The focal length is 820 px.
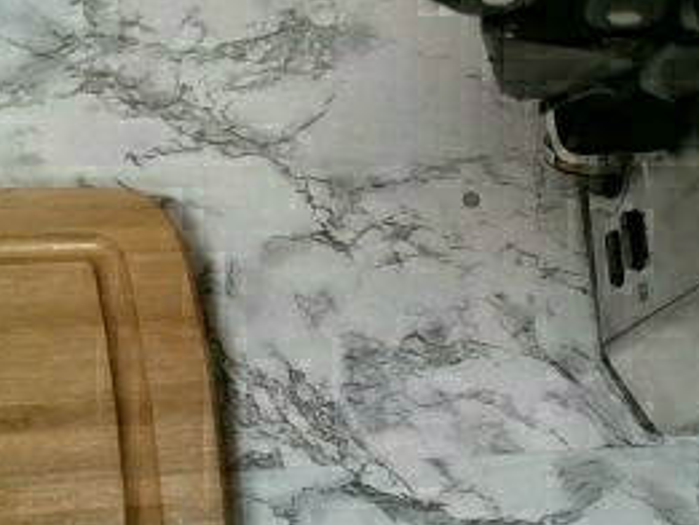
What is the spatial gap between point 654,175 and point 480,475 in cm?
11.1

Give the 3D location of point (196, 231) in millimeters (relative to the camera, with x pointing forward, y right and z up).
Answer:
(278, -50, 10)

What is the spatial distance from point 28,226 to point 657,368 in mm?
186

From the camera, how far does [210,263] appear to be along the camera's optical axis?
275 mm

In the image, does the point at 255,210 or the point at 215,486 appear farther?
the point at 255,210

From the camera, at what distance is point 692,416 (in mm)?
210

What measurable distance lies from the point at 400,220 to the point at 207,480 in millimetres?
104

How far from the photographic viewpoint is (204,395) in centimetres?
24.4

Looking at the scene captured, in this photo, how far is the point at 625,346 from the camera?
0.23 m

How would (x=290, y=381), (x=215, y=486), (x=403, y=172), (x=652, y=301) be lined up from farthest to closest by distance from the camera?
(x=403, y=172) > (x=290, y=381) > (x=215, y=486) > (x=652, y=301)

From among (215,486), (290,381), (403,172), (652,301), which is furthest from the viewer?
(403,172)

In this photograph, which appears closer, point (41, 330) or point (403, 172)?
point (41, 330)

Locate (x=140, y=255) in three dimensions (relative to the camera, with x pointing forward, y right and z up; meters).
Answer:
(0.255, -0.062, 0.002)

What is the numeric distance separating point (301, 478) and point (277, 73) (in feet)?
0.45

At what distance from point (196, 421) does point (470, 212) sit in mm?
113

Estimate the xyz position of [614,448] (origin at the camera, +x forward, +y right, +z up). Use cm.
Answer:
(25.9, 8.5, -6.0)

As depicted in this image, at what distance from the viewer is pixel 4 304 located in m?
0.25

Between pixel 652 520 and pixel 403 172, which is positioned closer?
pixel 652 520

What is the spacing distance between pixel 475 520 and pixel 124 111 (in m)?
0.18

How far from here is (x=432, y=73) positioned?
29.6 cm

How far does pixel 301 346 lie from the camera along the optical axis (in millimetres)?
268

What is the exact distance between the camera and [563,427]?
261 millimetres

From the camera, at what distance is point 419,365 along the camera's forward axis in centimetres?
26.7
